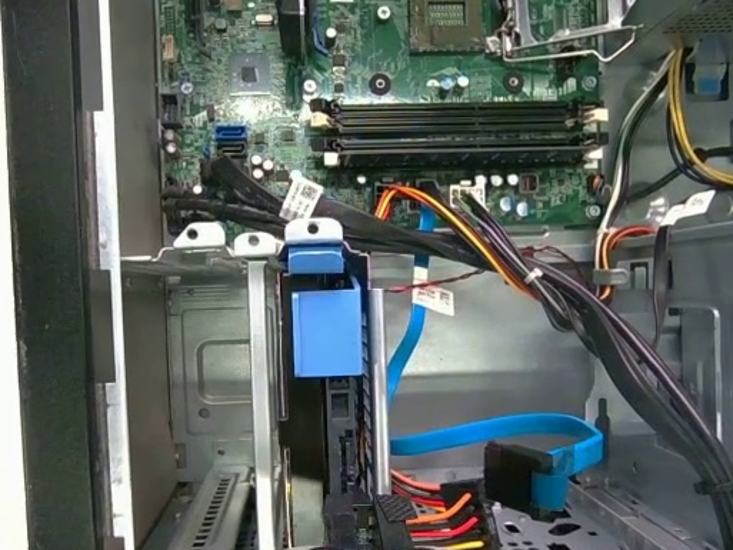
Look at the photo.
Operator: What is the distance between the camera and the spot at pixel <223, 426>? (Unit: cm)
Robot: 31.4
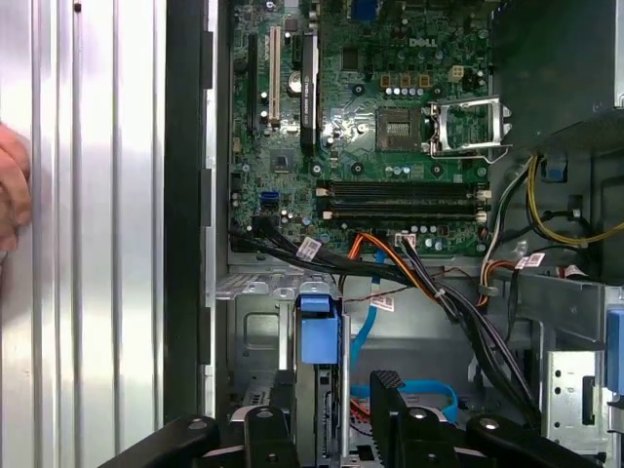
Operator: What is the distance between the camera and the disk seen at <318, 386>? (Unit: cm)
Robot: 23.0
